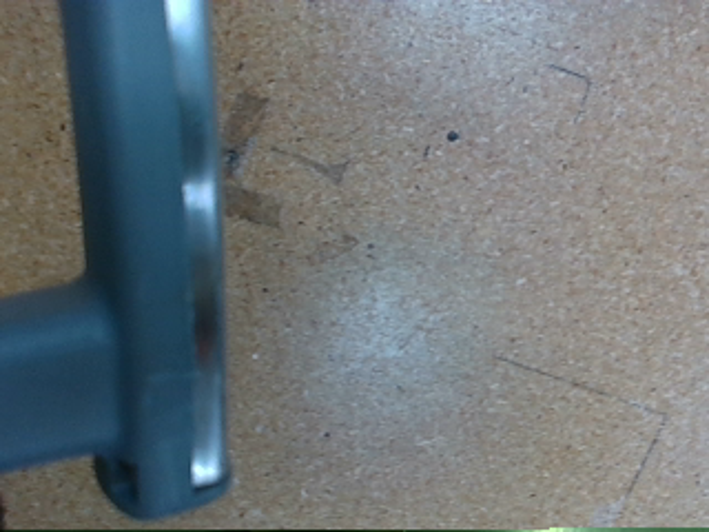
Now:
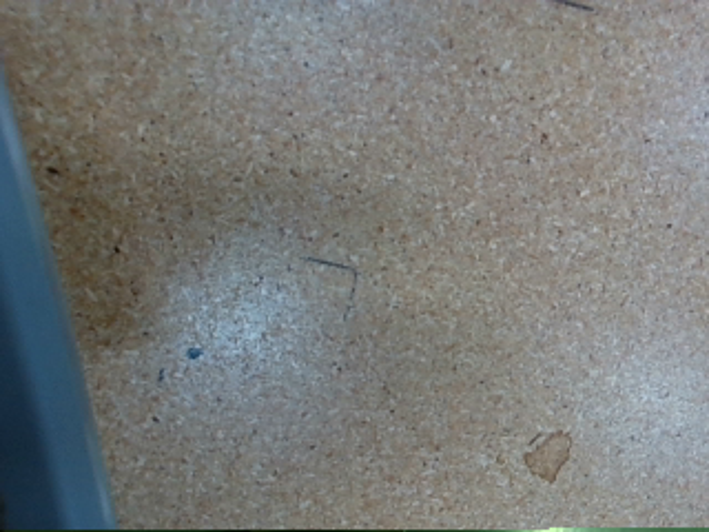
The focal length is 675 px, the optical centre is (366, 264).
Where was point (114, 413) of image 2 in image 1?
[388, 177]
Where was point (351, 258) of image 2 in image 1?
[586, 68]
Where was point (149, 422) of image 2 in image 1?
[413, 189]
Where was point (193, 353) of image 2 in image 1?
[452, 136]
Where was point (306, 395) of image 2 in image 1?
[534, 186]
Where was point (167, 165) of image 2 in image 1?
out of view
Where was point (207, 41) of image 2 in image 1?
out of view
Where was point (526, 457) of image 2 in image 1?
out of view
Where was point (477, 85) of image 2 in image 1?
out of view
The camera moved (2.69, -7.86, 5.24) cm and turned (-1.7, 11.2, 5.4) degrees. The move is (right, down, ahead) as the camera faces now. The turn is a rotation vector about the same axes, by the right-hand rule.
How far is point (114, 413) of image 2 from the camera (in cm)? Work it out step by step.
In image 1: (388, 177)
Lens distortion: small
Corrected for the turn = (388, 177) rotated by (1.7, -11.2, -5.4) degrees = (246, 160)
Shift in y = 160 − 413 = -253 px
Pixels from centre = 160 − 264 = -104 px
Depth = (focal length × move down − pixels from centre × move ahead) ÷ shift = (675 × (-7.86) − (-104) × 5.24) ÷ (-253) = (-5305.5 − (-544.96)) ÷ (-253) = -4760.54 ÷ (-253) = 18.8 cm
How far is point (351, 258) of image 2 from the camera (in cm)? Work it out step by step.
In image 1: (586, 68)
Lens distortion: small
Corrected for the turn = (586, 68) rotated by (1.7, -11.2, -5.4) degrees = (429, 41)
Shift in y = 41 − 258 = -217 px
Pixels from centre = 41 − 264 = -223 px
Depth = (focal length × move down − pixels from centre × move ahead) ÷ shift = (675 × (-7.86) − (-223) × 5.24) ÷ (-217) = (-5305.5 − (-1168.52)) ÷ (-217) = -4136.98 ÷ (-217) = 19.1 cm
